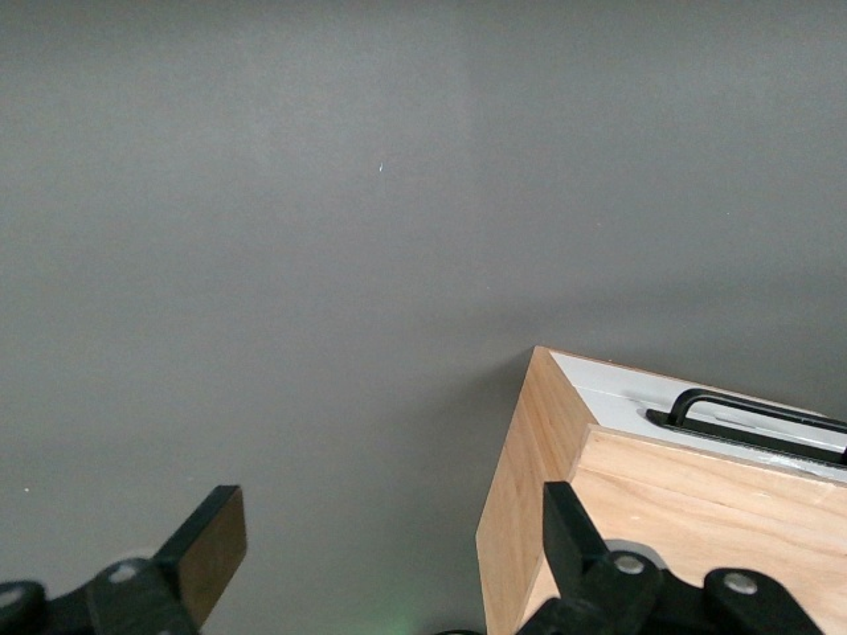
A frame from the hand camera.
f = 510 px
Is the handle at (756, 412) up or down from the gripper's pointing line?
down
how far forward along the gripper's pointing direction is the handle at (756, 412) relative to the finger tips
approximately 0.255m
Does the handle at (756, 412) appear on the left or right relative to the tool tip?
right
